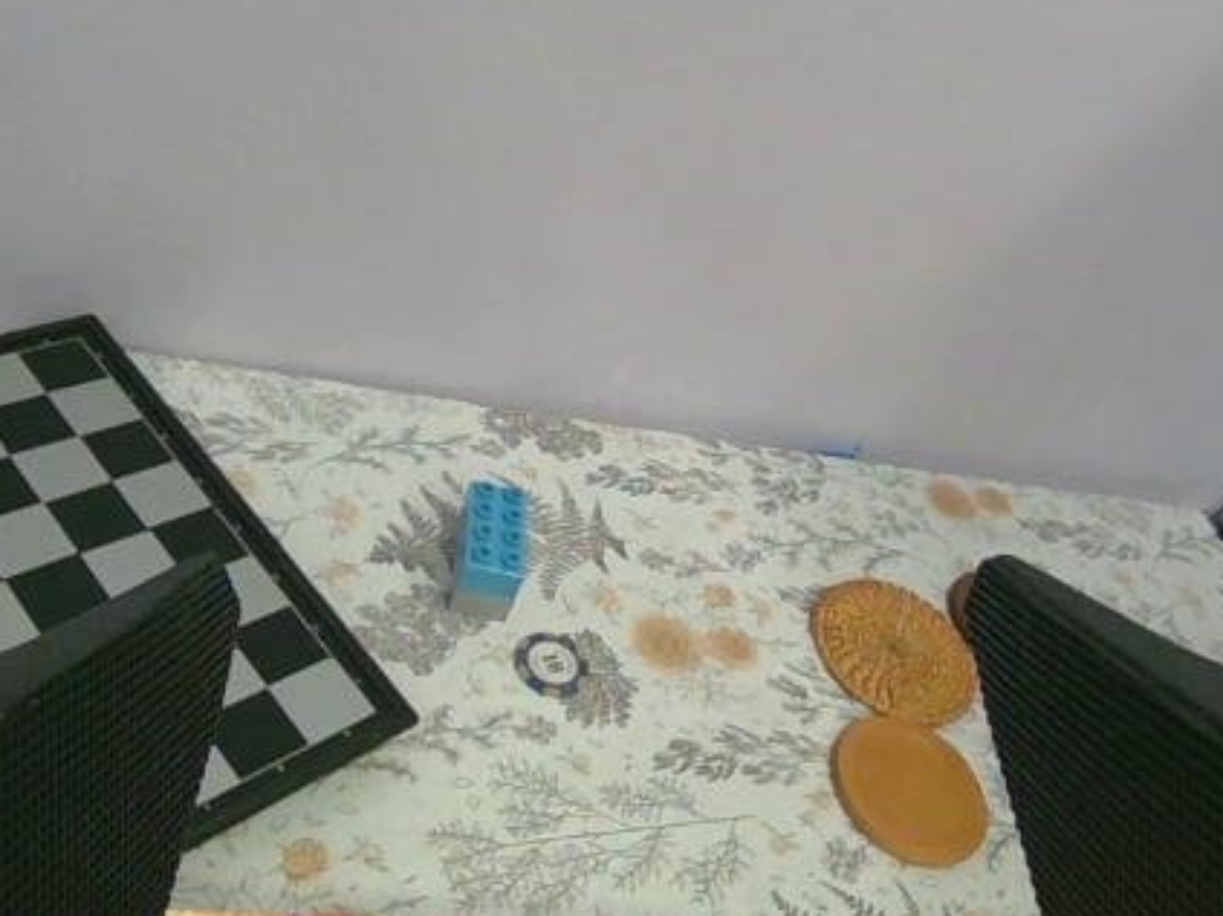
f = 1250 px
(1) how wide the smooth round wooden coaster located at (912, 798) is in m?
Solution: 0.089 meters
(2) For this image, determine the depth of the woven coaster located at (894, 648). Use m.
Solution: 0.749 meters
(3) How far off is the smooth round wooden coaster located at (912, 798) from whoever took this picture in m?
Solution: 0.666 meters
